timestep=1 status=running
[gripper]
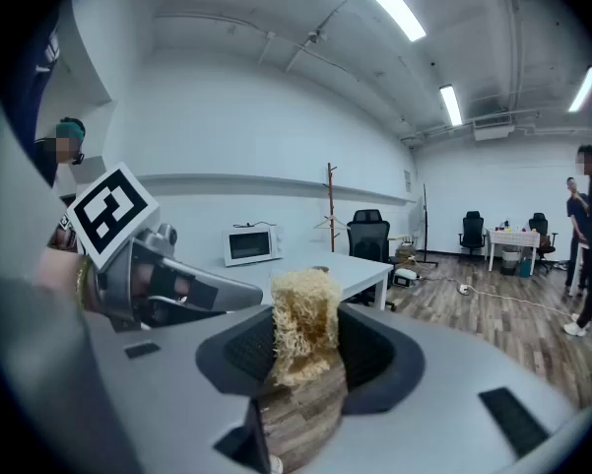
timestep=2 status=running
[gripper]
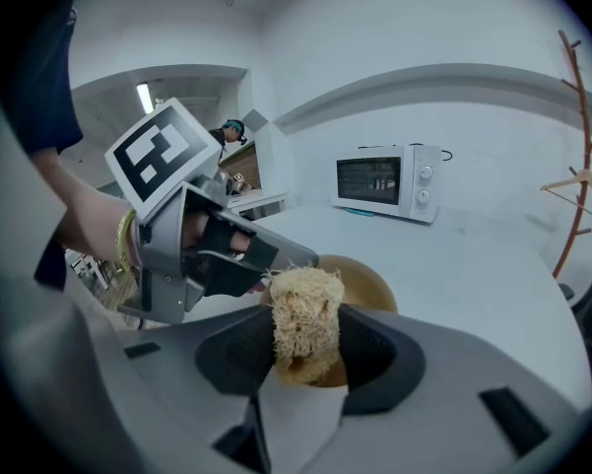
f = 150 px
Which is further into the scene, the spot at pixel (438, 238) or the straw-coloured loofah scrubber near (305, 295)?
The spot at pixel (438, 238) is deeper.
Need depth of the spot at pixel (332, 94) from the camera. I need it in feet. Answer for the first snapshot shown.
It's roughly 5.6 feet from the lens.
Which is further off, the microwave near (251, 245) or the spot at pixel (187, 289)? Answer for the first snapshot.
The microwave near (251, 245) lies farther out.
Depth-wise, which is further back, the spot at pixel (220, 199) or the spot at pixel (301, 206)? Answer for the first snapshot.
The spot at pixel (301, 206) is more distant.
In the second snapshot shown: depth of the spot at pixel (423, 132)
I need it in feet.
About 1.8 feet.
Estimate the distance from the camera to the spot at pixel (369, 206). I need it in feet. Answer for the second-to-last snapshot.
It's roughly 7.8 feet from the lens.
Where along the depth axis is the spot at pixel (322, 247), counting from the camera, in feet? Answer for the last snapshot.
Estimated at 1.2 feet.
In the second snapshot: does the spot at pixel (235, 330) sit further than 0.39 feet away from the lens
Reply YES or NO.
NO
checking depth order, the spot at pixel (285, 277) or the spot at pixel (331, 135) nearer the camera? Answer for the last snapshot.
The spot at pixel (285, 277) is closest.
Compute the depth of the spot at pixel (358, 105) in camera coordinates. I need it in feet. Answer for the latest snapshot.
It's about 2.4 feet away.
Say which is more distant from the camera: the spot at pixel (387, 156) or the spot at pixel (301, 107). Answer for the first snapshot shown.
The spot at pixel (387, 156), I'd say.
